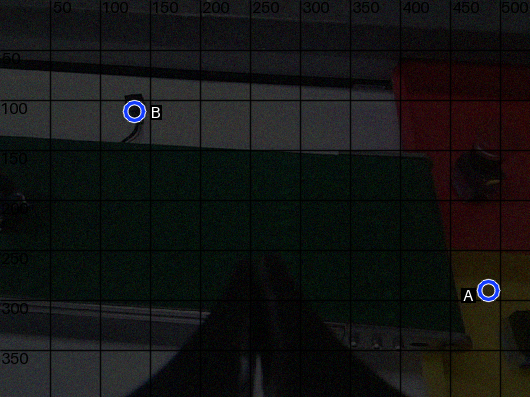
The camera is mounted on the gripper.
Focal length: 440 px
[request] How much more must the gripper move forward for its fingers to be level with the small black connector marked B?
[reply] 15.7 inches
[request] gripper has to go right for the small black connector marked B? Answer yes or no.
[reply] no
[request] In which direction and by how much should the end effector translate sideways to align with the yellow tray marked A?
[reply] right: 7.4 inches
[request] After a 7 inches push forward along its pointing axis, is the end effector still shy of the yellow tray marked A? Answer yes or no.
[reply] yes
